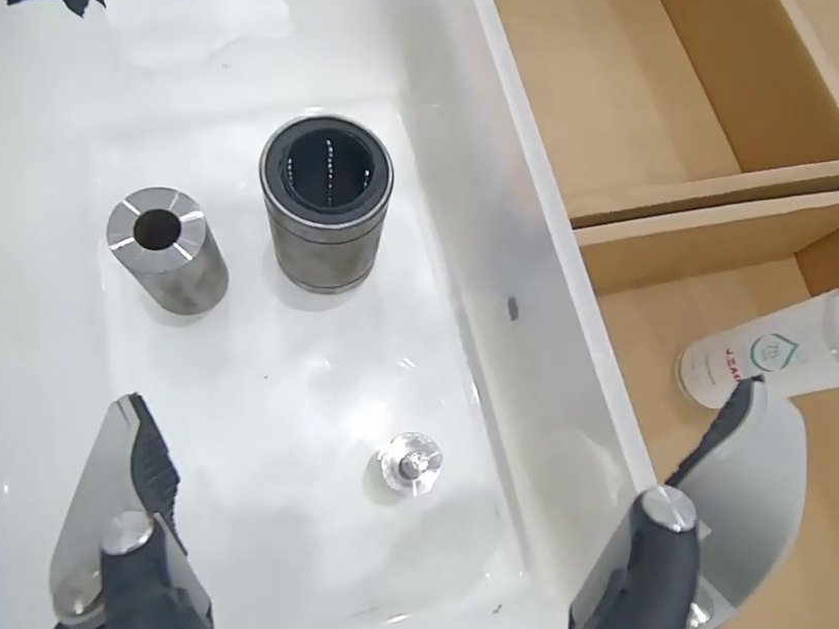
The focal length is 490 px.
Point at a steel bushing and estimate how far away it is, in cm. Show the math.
Location: (166, 252)
Opposite edges: (126, 197), (218, 298)
Apparent span = sqrt((218 - 126)^2 + (298 - 197)^2) = 137 px
Physical span ≈ 5.4 cm
Distance = focal length * physical span / apparent span = 490 * 5.4 / 137 = 19.3 cm
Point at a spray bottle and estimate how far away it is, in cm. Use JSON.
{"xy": [836, 333], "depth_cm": 17.8}
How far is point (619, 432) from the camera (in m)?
0.155
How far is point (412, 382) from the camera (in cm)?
24.4
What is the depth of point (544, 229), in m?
0.170
